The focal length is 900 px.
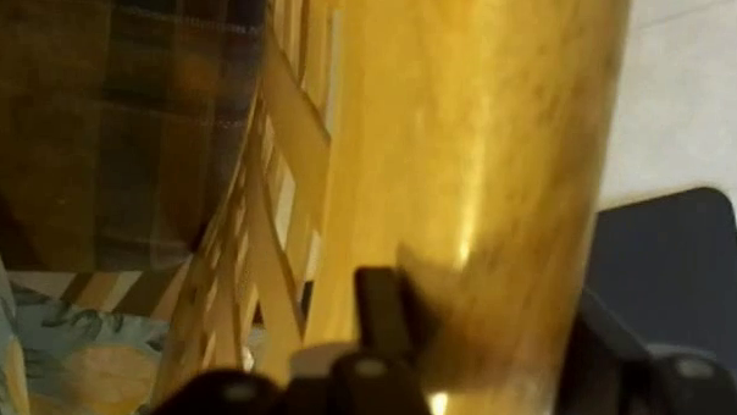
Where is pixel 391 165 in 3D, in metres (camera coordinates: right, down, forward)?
(0.004, -0.007, 0.158)

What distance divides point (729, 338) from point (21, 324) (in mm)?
873

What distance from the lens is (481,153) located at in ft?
0.460

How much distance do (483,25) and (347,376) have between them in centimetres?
5.5

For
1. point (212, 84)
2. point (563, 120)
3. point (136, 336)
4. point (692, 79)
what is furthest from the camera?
point (692, 79)

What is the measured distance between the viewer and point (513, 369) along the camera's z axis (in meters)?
0.154

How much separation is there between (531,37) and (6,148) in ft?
2.015

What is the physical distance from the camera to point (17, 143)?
0.665 m

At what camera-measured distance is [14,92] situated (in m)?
0.655

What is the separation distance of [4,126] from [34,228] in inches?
3.35

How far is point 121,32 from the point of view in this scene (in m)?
0.636

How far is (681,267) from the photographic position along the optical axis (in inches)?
44.10

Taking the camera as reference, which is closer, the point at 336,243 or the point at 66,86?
the point at 336,243

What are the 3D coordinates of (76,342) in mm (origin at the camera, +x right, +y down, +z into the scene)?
(-244, 112, 729)

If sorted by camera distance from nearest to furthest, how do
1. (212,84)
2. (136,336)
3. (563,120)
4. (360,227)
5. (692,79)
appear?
(563,120) → (360,227) → (212,84) → (136,336) → (692,79)

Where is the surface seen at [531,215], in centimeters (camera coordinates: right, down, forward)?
(2.5, 0.1, 14.3)

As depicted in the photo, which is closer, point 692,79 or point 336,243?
point 336,243

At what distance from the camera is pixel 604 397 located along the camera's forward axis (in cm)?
13.7

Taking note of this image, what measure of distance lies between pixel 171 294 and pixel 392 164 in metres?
0.592

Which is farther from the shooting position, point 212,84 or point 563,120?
point 212,84

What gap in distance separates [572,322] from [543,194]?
25 mm

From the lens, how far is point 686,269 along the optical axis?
112.1 cm

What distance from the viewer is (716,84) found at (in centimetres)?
103.3
